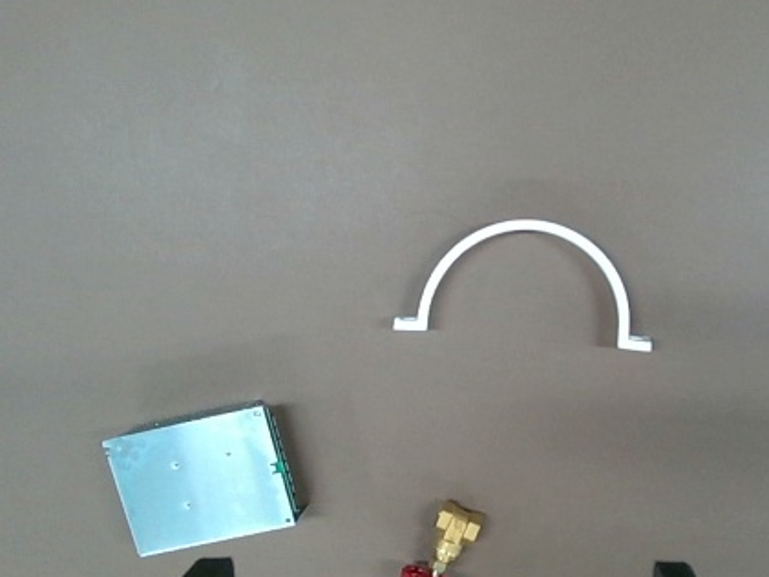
**Panning which way, right or left, would carry the white curved clip out of view before it ever reaches the centre?
[A] right [B] left**
B

**Want the grey box located at <203, 479> closer to the image centre? Push it from which side, left or right?
[A] left [B] right**
A

